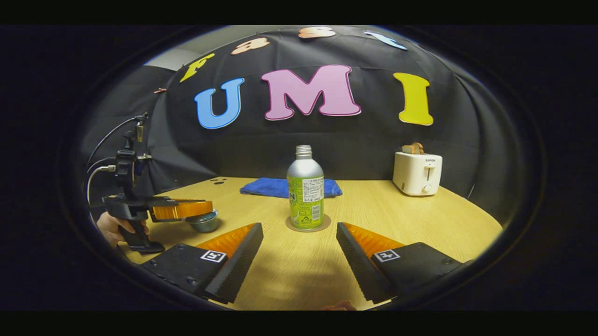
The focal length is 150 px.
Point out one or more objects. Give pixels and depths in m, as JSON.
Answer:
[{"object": "white toaster", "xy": [417, 173], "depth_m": 0.331}, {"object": "teacup", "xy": [204, 222], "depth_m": 0.242}, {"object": "round coaster", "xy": [326, 224], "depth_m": 0.289}]

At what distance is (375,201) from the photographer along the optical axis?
1.230 feet

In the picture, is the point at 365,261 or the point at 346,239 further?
the point at 346,239

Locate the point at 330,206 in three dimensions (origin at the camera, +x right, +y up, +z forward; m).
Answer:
(0.088, -0.066, 0.375)

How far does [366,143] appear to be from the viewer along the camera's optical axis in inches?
20.17

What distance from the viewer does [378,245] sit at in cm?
9.4

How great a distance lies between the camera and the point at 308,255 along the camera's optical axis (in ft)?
0.669

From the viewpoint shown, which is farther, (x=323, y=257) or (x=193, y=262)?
(x=323, y=257)

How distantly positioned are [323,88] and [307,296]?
63.6cm

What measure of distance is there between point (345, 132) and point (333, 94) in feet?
0.547

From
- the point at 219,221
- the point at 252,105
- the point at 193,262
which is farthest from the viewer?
the point at 252,105

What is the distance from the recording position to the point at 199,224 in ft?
0.782

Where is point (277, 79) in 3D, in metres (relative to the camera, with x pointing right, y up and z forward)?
(-0.070, 0.463, 0.476)

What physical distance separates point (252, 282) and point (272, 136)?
56.8 centimetres

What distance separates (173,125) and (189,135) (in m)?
0.137

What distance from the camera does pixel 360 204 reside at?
36.6cm

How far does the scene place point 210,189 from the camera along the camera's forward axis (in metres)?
0.572

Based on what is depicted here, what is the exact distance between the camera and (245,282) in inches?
5.86
